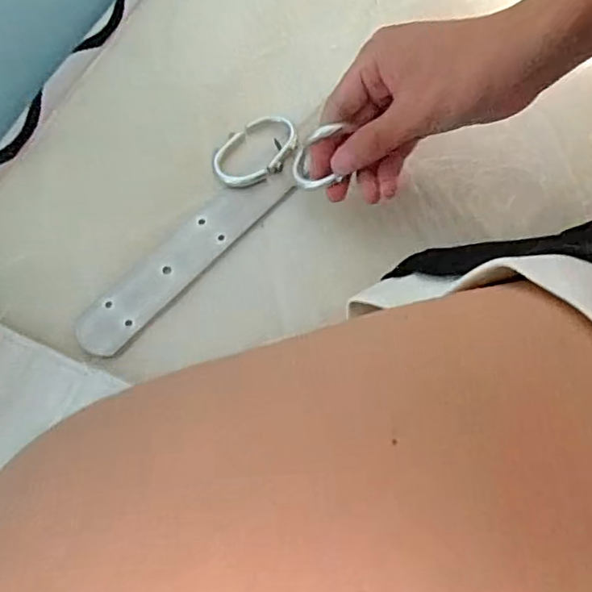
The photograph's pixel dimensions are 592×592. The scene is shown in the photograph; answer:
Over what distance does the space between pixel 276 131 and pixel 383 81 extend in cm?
9.5

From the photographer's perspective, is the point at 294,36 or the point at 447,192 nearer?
the point at 447,192

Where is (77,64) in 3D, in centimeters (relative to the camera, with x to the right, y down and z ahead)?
(-15.5, -16.3, 38.3)

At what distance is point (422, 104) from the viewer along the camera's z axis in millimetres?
284

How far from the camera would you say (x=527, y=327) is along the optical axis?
16.2 centimetres

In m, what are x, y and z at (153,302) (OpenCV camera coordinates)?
(-0.083, 0.004, 0.317)

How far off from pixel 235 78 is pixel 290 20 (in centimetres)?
6.6

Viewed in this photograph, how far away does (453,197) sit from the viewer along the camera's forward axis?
35.6 centimetres

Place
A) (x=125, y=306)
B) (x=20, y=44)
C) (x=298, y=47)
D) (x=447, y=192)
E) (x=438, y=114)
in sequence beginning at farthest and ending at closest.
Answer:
(x=20, y=44) > (x=298, y=47) > (x=447, y=192) > (x=125, y=306) > (x=438, y=114)

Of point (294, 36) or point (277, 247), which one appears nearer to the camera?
point (277, 247)

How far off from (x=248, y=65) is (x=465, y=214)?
0.203 meters

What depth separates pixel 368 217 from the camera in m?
0.347

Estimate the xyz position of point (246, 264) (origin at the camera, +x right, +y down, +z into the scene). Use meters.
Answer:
(-0.030, -0.019, 0.332)

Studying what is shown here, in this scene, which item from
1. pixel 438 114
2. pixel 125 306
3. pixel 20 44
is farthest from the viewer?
pixel 20 44

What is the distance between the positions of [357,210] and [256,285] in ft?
0.268

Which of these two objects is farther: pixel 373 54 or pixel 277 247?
pixel 277 247

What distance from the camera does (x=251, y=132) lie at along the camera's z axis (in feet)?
1.218

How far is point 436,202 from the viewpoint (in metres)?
0.353

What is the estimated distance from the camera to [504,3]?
432 millimetres

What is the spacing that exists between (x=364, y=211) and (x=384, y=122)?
2.56 inches

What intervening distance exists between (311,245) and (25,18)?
596 mm

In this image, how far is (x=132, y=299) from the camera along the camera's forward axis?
1.035ft

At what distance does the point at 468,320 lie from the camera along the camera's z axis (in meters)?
0.170
